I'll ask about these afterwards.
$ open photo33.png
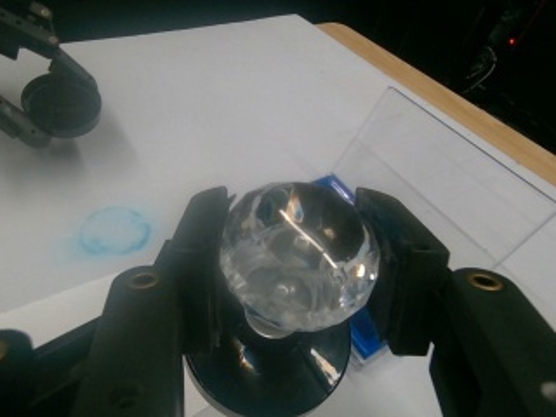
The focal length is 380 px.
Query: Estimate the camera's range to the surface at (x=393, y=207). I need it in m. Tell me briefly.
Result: 0.094 m from the camera.
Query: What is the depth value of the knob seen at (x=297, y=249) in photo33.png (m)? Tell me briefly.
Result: About 0.083 m.
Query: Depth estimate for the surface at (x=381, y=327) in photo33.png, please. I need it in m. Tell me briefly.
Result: Depth: 0.087 m.
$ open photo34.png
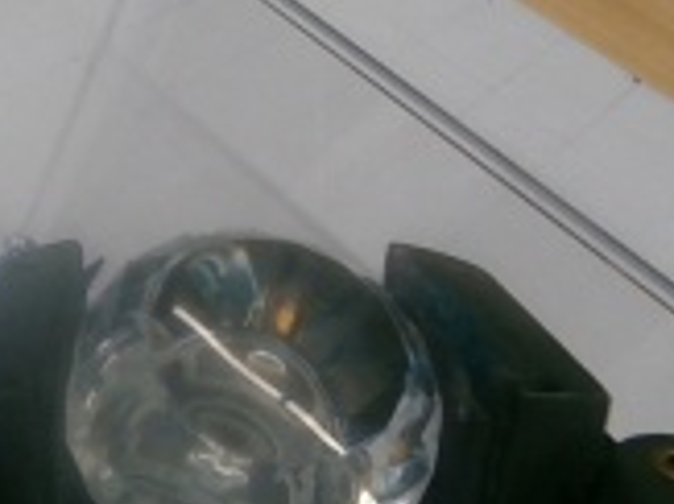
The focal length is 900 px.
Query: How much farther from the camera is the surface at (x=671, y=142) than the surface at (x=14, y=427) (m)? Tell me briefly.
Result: About 0.249 m.
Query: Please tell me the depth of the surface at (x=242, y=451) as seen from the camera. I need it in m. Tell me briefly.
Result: The camera is 0.086 m from the surface at (x=242, y=451).
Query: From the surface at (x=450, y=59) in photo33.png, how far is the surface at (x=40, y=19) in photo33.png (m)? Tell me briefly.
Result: Close to 1.472 m.
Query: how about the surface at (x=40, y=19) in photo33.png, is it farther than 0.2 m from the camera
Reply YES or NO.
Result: YES
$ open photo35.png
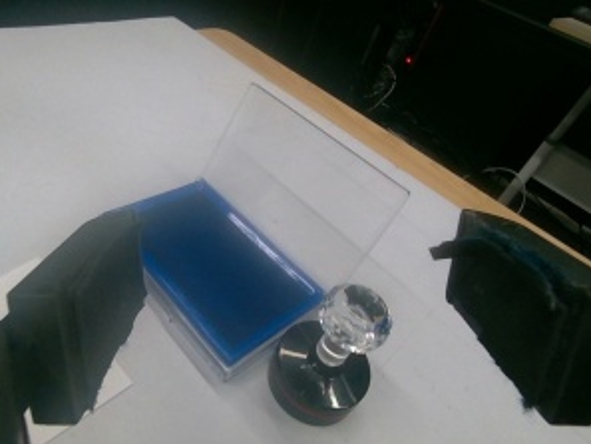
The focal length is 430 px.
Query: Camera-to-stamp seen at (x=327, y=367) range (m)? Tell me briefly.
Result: It's roughly 0.223 m from the lens.
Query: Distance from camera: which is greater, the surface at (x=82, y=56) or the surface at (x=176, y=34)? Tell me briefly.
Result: That would be the surface at (x=176, y=34).
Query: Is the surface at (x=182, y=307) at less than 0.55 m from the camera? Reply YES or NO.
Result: YES
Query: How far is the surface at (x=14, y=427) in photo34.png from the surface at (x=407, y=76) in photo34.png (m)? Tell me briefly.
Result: Close to 0.250 m.
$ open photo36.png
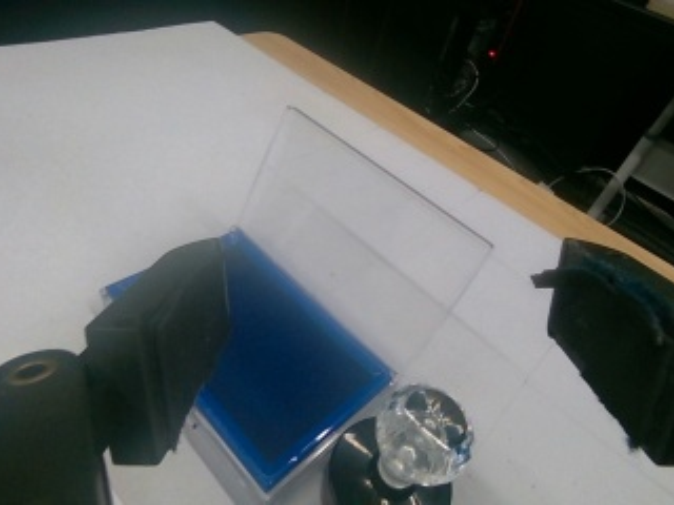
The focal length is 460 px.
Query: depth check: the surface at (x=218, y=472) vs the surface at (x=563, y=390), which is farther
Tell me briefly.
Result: The surface at (x=563, y=390) is further away.
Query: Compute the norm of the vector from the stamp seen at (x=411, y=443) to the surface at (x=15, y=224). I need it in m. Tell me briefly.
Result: I'd say 0.265 m.
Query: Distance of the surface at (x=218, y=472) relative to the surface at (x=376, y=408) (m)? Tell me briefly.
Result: ~0.080 m
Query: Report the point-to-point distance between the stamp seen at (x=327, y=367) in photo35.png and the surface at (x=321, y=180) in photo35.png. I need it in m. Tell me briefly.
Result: They're about 0.122 m apart.
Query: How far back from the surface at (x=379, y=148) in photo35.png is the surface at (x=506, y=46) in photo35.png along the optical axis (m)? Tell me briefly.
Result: 1.097 m behind.
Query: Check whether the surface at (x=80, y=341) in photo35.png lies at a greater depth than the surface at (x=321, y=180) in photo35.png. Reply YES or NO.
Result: NO
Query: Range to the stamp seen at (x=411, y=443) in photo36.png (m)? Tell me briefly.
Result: 0.149 m from the camera.
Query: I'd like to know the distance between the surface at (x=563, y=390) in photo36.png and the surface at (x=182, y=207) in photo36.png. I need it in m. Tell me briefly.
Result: Looks like 0.270 m.
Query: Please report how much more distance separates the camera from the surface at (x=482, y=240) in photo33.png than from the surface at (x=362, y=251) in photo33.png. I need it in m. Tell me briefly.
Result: Depth difference is 0.171 m.
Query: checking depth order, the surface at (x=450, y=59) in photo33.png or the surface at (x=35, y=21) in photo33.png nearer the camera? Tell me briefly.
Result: the surface at (x=35, y=21) in photo33.png
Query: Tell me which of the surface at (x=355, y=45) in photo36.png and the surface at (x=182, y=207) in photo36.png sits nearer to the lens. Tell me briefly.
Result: That's the surface at (x=182, y=207) in photo36.png.
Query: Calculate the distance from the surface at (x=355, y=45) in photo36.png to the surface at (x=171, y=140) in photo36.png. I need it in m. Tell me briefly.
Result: The distance is about 1.200 m.
